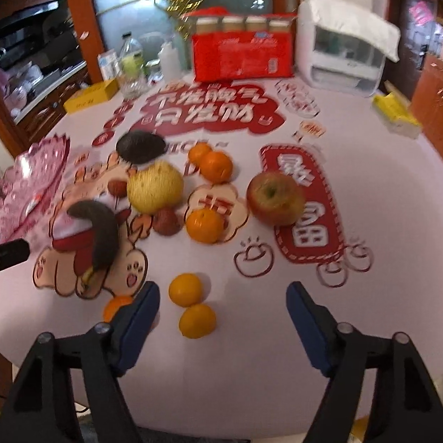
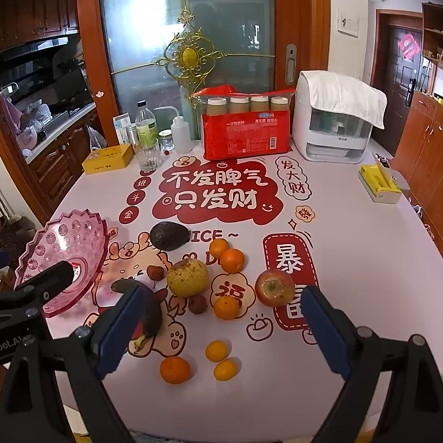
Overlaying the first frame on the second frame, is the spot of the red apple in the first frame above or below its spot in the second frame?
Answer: above
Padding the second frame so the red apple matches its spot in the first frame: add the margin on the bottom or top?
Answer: bottom
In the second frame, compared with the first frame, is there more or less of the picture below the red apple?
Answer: less
